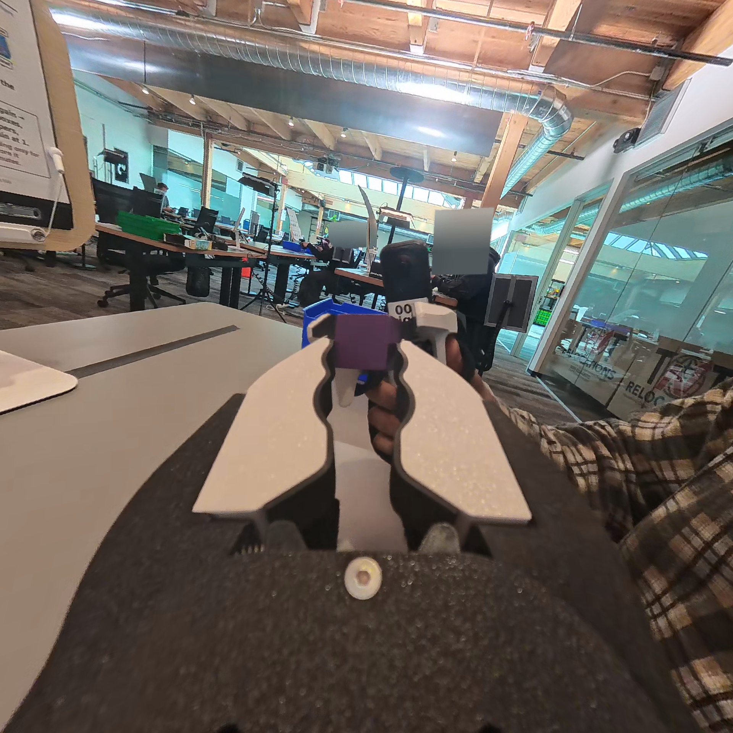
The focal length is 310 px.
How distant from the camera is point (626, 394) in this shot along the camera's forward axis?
8.862ft

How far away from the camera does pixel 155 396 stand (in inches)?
14.35

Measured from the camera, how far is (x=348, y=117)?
3.806 m

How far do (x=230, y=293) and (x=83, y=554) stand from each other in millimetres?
3405

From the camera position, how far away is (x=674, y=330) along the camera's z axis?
2264 mm

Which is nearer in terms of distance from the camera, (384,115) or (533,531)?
(533,531)

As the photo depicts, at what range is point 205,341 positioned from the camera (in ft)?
1.858

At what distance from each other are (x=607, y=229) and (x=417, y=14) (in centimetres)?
279.2

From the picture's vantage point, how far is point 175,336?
0.549m

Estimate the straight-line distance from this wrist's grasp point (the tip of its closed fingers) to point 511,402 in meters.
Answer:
3.142

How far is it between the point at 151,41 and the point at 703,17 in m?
5.398

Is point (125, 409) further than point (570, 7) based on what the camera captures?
No

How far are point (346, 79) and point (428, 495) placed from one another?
14.475 feet

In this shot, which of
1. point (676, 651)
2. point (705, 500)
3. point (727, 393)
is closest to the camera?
point (676, 651)

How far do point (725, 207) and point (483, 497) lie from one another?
3401 mm

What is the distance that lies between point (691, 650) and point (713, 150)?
3.781 meters

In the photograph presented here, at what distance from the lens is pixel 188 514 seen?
6.1 cm

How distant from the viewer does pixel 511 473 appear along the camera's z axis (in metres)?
0.072

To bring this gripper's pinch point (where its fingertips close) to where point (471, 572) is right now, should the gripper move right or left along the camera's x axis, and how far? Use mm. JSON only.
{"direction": "right", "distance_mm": 18}

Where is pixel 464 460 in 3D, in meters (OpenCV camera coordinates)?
(0.024, 0.023, 0.074)

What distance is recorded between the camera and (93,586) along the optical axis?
51 millimetres

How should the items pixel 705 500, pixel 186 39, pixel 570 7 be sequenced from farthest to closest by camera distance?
pixel 186 39 > pixel 570 7 > pixel 705 500

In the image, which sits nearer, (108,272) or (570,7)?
(570,7)

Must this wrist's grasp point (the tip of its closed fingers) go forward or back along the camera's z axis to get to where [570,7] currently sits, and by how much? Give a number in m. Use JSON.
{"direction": "forward", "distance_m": 2.230}

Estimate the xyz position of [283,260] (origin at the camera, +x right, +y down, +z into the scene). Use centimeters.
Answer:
(-98.3, -125.9, 365.6)

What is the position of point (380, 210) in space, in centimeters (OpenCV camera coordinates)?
(11.9, -136.4, 269.0)

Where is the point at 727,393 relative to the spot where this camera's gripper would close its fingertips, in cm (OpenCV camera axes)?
(36.2, 3.7, 16.4)
